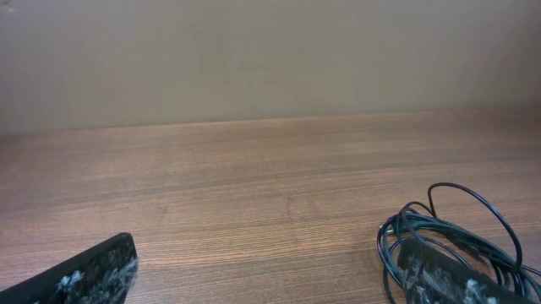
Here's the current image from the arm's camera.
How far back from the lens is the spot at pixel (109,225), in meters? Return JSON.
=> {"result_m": 0.341}
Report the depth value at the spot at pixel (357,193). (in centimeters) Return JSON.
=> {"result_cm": 39.3}
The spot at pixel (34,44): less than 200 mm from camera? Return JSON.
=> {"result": false}
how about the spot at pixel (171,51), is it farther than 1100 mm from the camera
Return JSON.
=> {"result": false}
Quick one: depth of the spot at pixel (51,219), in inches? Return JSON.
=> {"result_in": 13.8}
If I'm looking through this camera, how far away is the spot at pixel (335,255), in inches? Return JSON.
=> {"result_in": 11.9}
